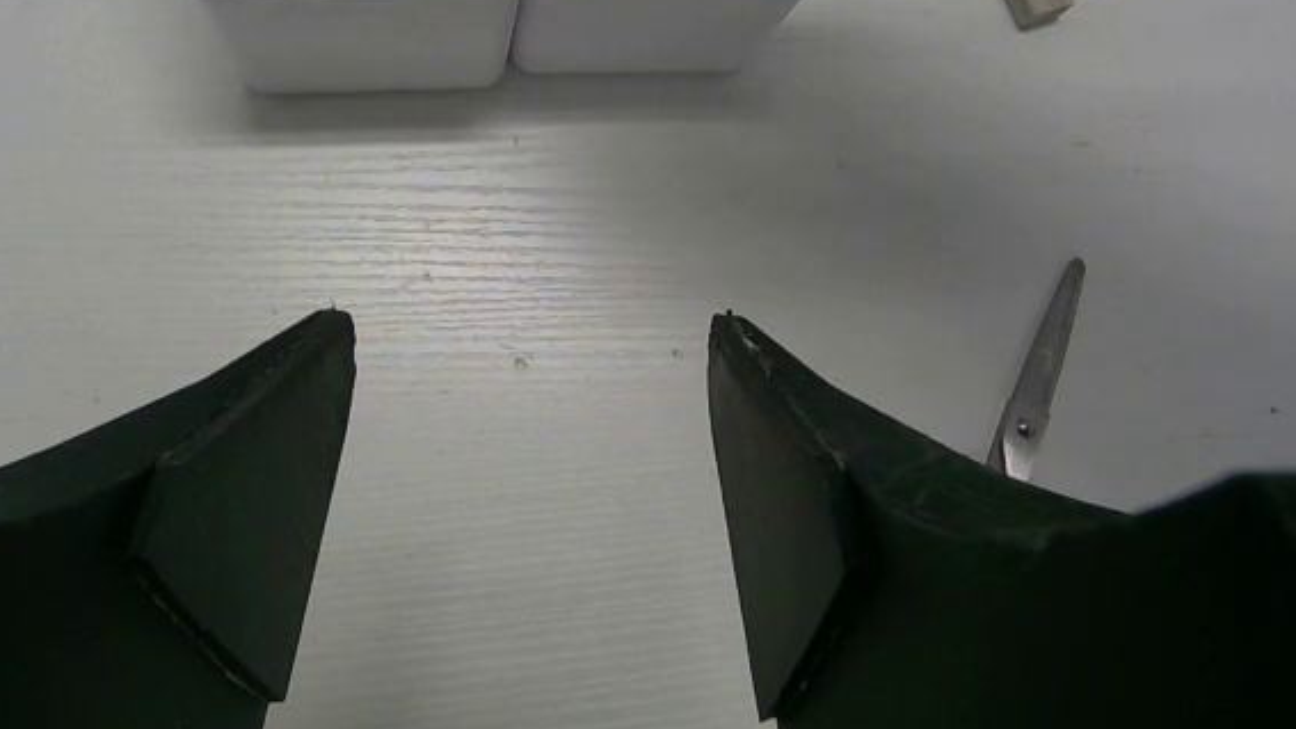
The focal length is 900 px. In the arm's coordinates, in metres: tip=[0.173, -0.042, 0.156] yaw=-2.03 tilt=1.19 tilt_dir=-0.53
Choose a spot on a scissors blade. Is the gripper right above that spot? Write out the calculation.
Scissors blade: at (1025, 417)
Going straight down, the gripper lands at: (464, 418)
Offset right in the image: about 0.197 m
Offset up in the image: about 0.003 m
Image right, in the arm's axes = (cos(yaw), sin(yaw)) = (cos(-2.03), sin(-2.03)) = (-0.443, -0.896)
Image up, in the arm's axes = (-sin(yaw), cos(yaw)) = (0.896, -0.443)
Move = offset right * image right + offset up * image up = 0.197 * (-0.443, -0.896) + 0.003 * (0.896, -0.443) = (-0.085, -0.178) m
New position = tip + move = (0.173, -0.042) + (-0.085, -0.178) = (0.088, -0.220) m
Length of the move = sqrt((-0.085)^2 + (-0.178)^2) = 0.197 m
Lined up (within 0.02 m)? 0.197 >= 0.02, so no
